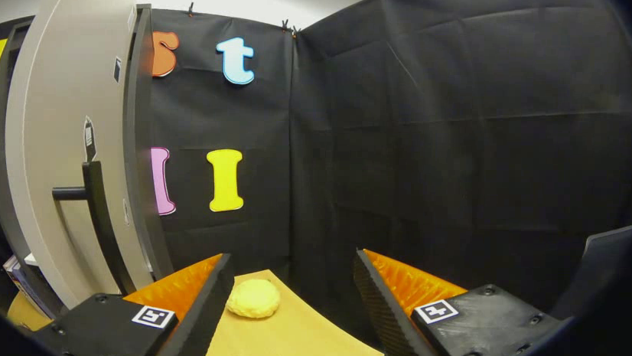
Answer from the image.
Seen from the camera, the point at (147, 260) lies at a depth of 35.5 cm.
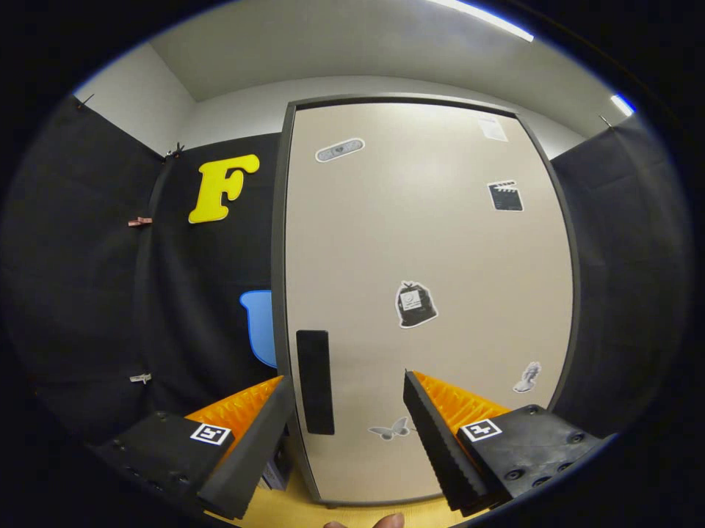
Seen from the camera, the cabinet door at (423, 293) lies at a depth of 21.5 cm.
